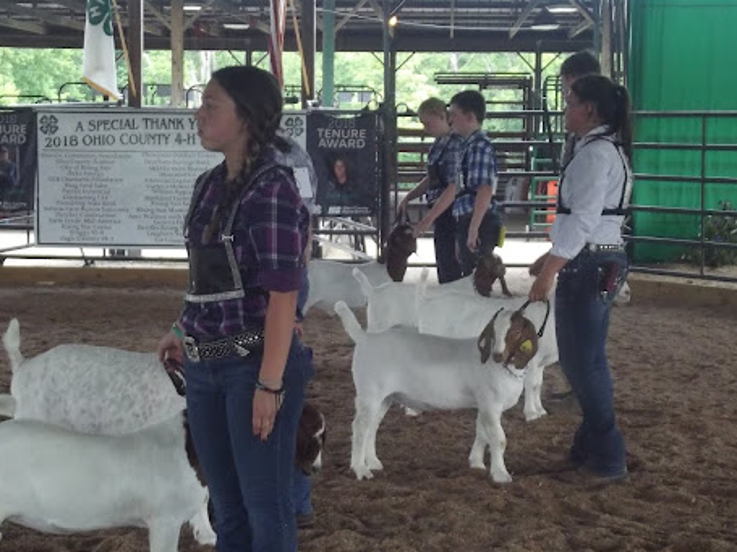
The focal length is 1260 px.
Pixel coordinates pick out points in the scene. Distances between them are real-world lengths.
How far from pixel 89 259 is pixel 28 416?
8453 mm

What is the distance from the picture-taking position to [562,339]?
5.49m

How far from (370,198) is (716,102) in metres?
4.20

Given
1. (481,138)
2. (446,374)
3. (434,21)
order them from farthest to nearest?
(434,21) > (481,138) > (446,374)

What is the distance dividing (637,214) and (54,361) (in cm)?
976

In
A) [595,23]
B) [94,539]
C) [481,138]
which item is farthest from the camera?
[595,23]

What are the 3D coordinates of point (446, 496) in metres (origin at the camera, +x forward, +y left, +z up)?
(5.33, -0.33, -0.93)

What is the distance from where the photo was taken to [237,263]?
321 centimetres

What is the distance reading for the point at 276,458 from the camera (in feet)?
10.9

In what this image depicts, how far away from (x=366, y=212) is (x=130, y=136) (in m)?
2.38

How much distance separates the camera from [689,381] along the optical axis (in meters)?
7.98

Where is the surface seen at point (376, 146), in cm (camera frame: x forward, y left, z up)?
(1223, -8, 125)

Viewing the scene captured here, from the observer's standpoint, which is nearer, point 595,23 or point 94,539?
point 94,539

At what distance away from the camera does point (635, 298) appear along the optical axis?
12.2m

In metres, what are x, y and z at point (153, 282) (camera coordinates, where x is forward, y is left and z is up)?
(12.60, 2.16, -0.06)

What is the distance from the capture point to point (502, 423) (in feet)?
22.2

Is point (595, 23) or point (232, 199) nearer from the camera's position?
point (232, 199)

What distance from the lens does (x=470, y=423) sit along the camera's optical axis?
6769mm

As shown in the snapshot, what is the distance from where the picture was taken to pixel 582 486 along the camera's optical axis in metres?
5.51

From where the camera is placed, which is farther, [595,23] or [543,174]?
[595,23]

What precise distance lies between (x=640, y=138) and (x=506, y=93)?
33.1 meters

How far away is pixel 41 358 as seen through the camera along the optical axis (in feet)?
16.0

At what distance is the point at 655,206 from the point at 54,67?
124 ft
